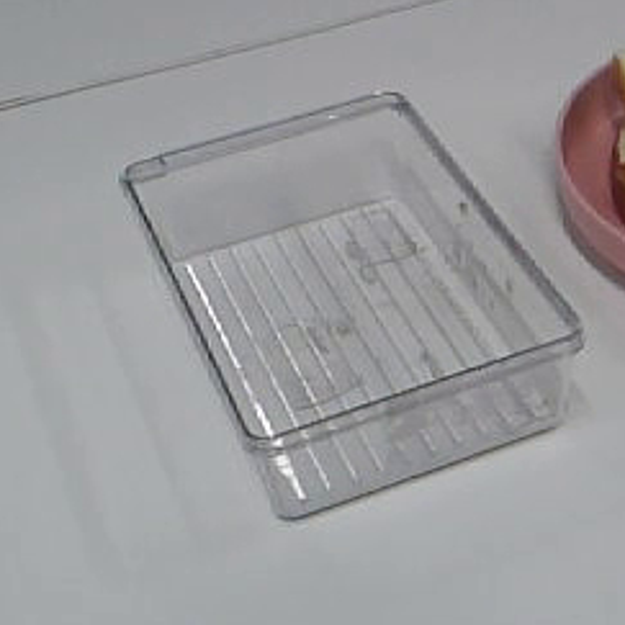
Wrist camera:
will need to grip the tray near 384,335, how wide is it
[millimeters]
137 millimeters.
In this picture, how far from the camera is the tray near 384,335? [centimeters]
54.5 centimeters.
